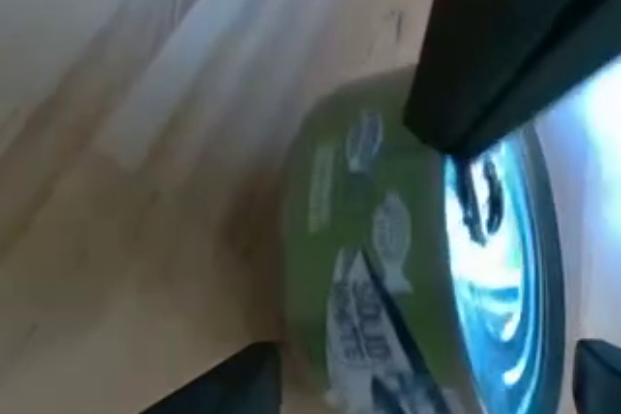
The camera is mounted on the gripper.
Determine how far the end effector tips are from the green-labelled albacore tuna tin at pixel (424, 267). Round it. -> ~2 cm
